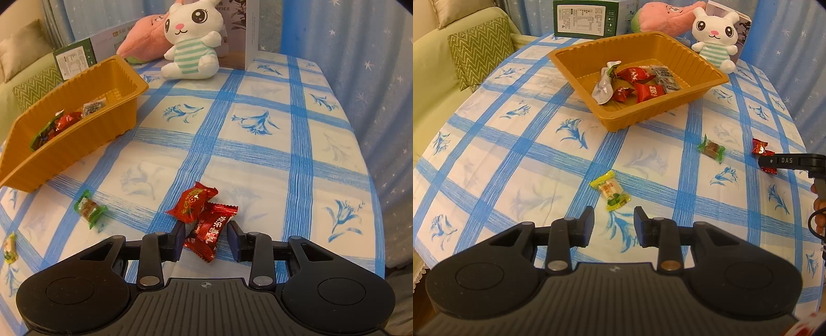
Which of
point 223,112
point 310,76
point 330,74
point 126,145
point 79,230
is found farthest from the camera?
point 330,74

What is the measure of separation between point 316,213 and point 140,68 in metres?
0.48

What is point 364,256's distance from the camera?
0.446 feet

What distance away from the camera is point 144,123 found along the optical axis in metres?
0.27

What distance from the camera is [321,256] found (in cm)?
6.8

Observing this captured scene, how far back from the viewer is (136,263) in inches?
5.90

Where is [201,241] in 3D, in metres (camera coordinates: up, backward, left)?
(-0.046, -0.139, 0.004)

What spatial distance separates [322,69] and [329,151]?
39.6 cm

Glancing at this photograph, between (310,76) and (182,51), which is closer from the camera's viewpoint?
(182,51)

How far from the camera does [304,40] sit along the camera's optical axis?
0.40 meters

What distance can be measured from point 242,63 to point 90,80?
313 millimetres

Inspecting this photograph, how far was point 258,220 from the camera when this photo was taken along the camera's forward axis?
0.17 m

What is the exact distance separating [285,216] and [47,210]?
29.1 centimetres

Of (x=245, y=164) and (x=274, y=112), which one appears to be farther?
(x=274, y=112)

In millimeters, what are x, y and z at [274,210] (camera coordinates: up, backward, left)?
(-30, -178, -66)

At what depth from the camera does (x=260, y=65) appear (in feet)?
1.25

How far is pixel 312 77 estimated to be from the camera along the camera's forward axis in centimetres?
35.1

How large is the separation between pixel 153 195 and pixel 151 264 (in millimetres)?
137

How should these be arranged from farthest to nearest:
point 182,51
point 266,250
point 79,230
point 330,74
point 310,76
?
point 330,74, point 310,76, point 182,51, point 79,230, point 266,250

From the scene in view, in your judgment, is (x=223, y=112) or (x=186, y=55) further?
(x=186, y=55)

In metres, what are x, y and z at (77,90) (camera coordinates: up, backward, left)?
(0.176, -0.295, 0.257)

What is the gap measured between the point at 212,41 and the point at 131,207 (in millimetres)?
288

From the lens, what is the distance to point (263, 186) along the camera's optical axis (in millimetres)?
194
